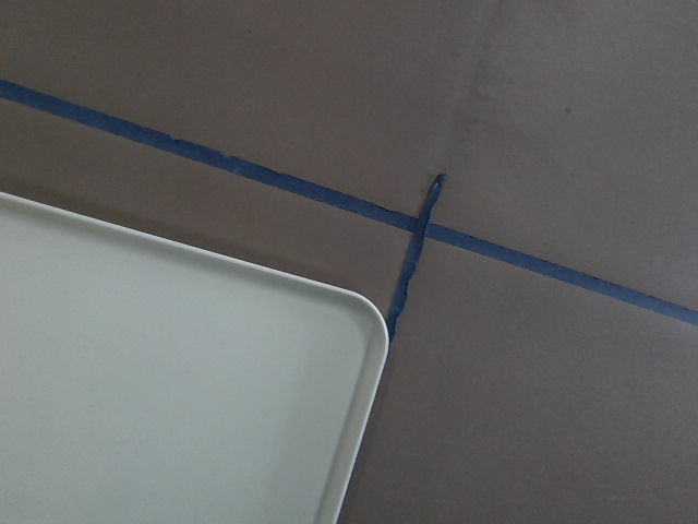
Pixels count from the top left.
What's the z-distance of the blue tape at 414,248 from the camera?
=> 339 mm or so.
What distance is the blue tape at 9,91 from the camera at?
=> Somewhere near 289 mm.
